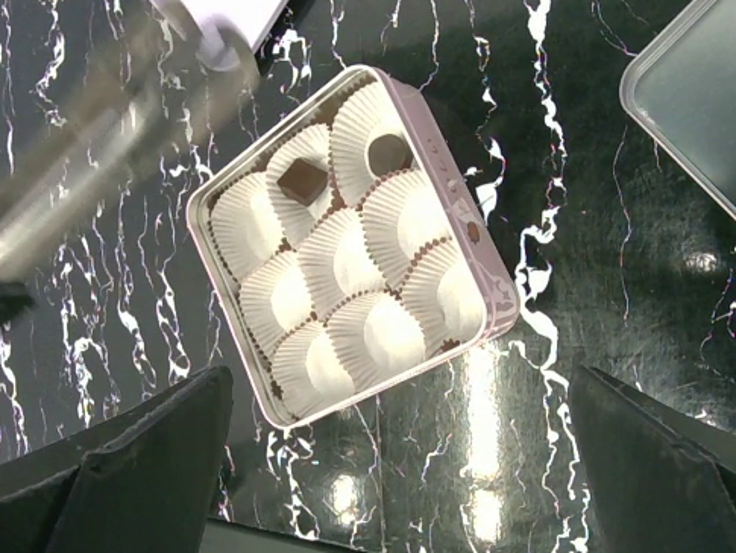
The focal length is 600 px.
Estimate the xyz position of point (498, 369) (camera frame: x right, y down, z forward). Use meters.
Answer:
(0.084, 0.060, 0.378)

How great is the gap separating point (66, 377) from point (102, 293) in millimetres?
111

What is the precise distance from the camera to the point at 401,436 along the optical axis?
1.374ft

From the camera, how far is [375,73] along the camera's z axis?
1.156 feet

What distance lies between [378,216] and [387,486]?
196 millimetres

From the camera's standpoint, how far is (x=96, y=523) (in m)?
0.086

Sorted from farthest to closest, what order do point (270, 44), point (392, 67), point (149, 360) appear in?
point (149, 360) → point (270, 44) → point (392, 67)

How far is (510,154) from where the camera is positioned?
1.209ft

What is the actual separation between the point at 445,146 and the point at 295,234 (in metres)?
0.121

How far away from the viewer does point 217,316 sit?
1.665ft

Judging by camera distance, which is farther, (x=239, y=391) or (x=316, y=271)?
(x=239, y=391)

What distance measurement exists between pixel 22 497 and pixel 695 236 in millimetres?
331

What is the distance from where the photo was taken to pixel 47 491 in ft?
0.251

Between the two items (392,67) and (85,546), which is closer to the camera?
(85,546)

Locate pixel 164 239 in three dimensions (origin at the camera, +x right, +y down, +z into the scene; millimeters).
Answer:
(-179, -32, 538)

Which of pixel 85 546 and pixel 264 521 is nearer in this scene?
pixel 85 546

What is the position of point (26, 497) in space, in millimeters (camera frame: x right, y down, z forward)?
(-41, 27, 73)

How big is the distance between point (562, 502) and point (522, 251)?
15.9cm

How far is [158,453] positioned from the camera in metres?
0.107

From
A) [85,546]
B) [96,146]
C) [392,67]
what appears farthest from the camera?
[392,67]

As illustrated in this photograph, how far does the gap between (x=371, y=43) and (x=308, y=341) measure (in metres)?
0.211

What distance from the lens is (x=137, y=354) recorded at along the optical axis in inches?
22.24

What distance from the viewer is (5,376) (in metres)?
0.687
